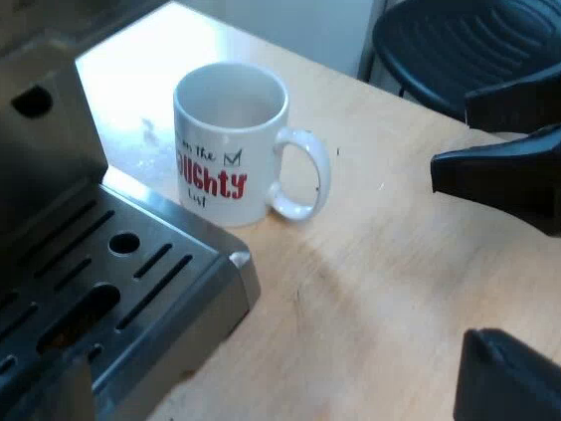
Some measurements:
Edge to edge, the white mug spans 9.9 centimeters.
Of the white mug and the dark chair, the one nearer the lens is the white mug.
